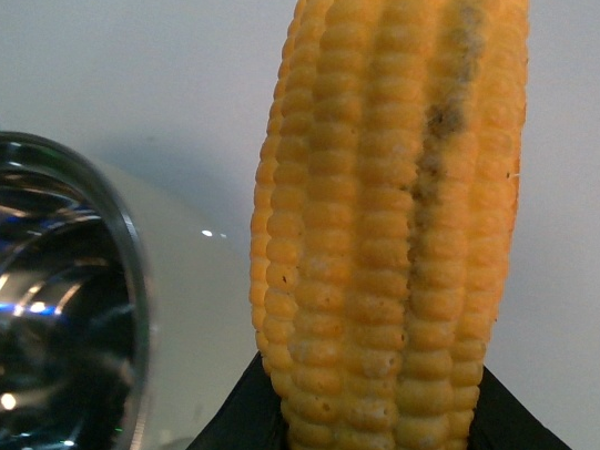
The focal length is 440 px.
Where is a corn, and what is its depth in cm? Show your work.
Position in the image: (386, 179)
Edge pixels: (255, 203), (512, 225)
Apparent span = sqrt((512 - 255)**2 + (225 - 203)**2) = 258 px
True span ~ 4.2 cm
Depth = focal length * true span / apparent span = 440 * 4.2 / 258 = 7.2 cm
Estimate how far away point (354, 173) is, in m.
0.067
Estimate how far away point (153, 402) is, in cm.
18.8
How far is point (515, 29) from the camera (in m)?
0.069
